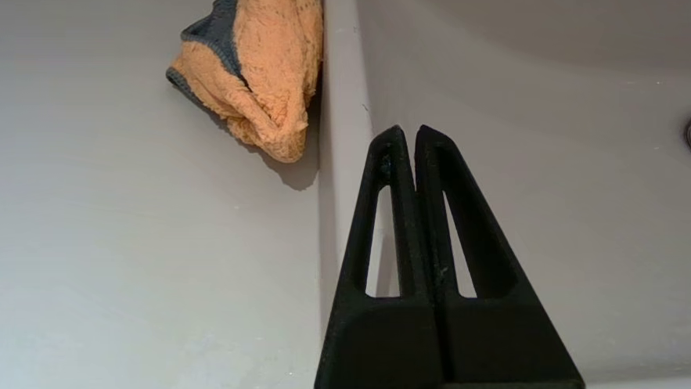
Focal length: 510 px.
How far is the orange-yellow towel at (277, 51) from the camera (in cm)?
24.2
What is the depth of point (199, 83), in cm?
24.7
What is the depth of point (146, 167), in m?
0.254
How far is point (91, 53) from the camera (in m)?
0.314
